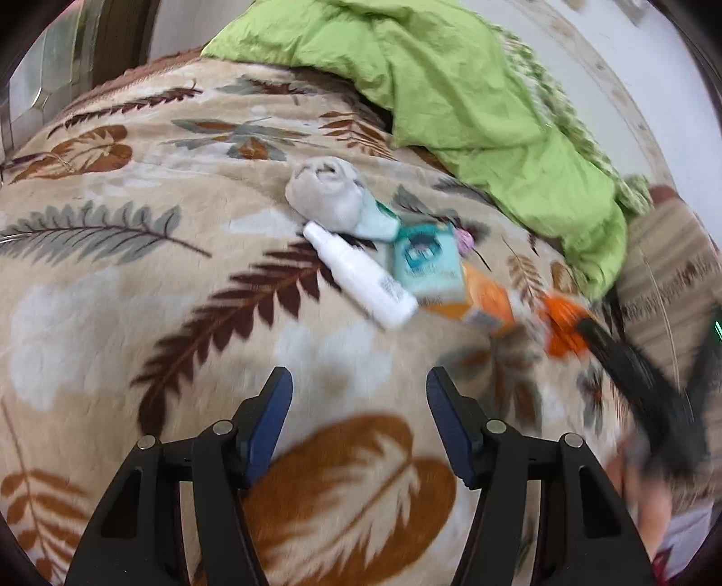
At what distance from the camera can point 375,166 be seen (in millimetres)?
316

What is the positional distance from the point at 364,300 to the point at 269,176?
137 mm

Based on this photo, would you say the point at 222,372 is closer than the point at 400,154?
Yes

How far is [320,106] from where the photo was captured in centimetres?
34.4

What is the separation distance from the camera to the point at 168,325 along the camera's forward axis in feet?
0.421

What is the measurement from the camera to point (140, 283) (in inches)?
5.08

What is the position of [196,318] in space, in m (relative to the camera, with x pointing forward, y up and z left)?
(0.139, -0.010, 0.093)

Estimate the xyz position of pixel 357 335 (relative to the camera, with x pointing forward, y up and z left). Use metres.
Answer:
(0.186, -0.023, 0.002)

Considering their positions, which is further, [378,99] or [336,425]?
[378,99]

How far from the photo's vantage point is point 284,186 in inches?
8.69

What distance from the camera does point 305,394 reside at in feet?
0.484

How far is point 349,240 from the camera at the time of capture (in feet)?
0.731

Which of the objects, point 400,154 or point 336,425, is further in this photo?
point 400,154

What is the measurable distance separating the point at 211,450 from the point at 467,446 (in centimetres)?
7.5

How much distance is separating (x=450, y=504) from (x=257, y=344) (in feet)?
0.539

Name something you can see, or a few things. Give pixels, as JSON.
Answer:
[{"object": "leaf-print blanket", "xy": [113, 289]}]

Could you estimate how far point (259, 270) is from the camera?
0.175 m

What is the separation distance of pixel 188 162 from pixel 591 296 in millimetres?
745
